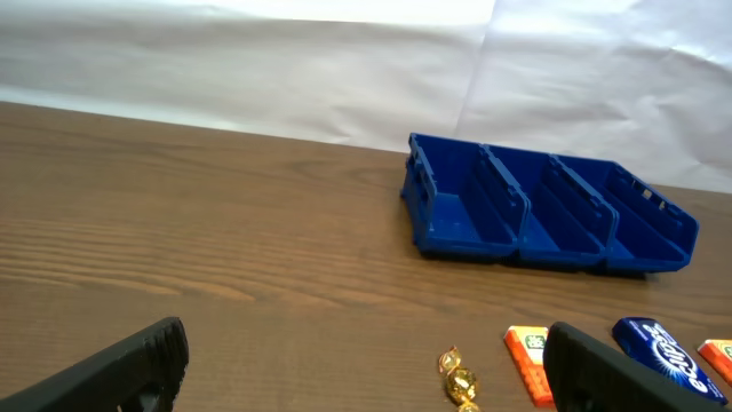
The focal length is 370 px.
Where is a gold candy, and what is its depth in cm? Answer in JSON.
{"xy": [461, 381], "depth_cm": 26.8}
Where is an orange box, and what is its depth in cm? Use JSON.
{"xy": [524, 338], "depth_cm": 30.9}
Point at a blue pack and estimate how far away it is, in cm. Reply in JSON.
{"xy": [646, 342], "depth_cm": 30.5}
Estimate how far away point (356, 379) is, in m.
0.27
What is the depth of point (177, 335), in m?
0.10
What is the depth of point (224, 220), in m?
0.40
